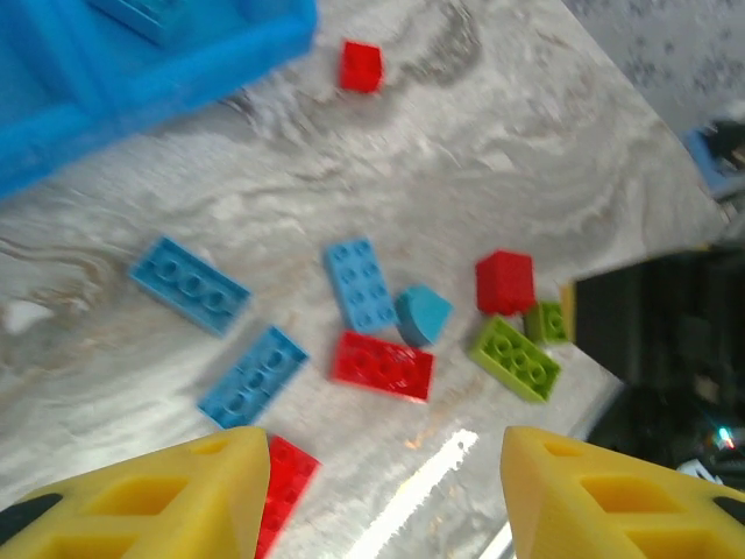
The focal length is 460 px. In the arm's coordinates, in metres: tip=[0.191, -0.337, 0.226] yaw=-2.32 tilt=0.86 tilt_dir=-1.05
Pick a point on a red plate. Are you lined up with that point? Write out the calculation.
Red plate: at (382, 366)
Where the gripper would land if it went straight down: (277, 451)
Error right in the image ≈ 0.063 m
Error up in the image ≈ 0.052 m
Image right, in the arm's axes = (cos(yaw), sin(yaw)) = (cos(-2.32), sin(-2.32)) = (-0.681, -0.732)
Image up, in the arm's axes = (-sin(yaw), cos(yaw)) = (0.732, -0.681)
Move = error right × image right + error up × image up = 0.063 × (-0.681, -0.732) + 0.052 × (0.732, -0.681) = (-0.005, -0.082) m
Target = tip + move = (0.191, -0.337) + (-0.005, -0.082) = (0.186, -0.419) m
Distance to move = √((-0.005)² + (-0.082)²) = 0.082 m
Lined up (within 0.02 m)? 0.082 ≥ 0.02, so no
